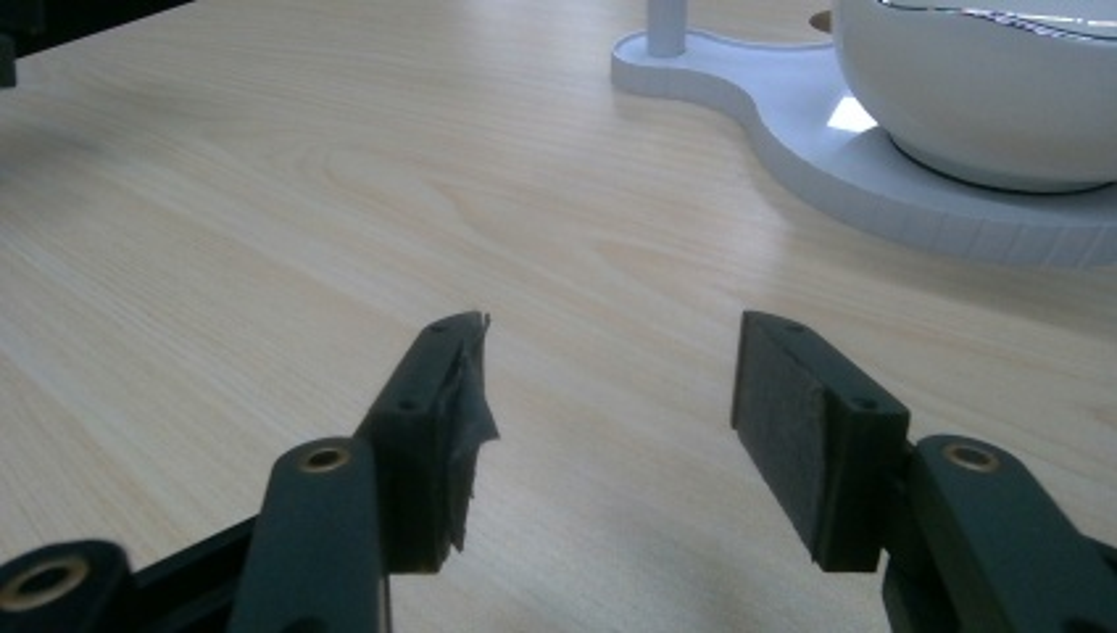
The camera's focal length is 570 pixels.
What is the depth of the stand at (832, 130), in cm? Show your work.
Real size: about 23.7 cm
Endpoints: (636, 33), (1105, 266)
Size in pixels = sqrt((1105 - 636)^2 + (266 - 33)^2) = 524 px
Depth = focal length * real size / size in pixels = 570 * 23.7 / 524 = 25.8 cm
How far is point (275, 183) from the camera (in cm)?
27.0
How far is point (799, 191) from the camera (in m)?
0.22
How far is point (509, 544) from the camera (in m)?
0.13
